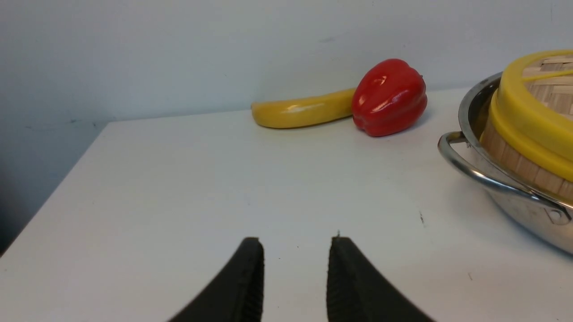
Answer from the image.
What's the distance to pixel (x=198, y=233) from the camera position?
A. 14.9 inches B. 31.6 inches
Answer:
A.
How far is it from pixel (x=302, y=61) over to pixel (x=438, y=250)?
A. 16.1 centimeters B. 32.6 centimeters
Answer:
B.
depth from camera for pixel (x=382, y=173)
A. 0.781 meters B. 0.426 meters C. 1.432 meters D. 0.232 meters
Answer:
B.
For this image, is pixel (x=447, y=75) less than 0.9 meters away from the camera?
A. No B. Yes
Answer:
B.
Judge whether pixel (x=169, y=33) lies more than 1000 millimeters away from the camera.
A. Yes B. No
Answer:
B.
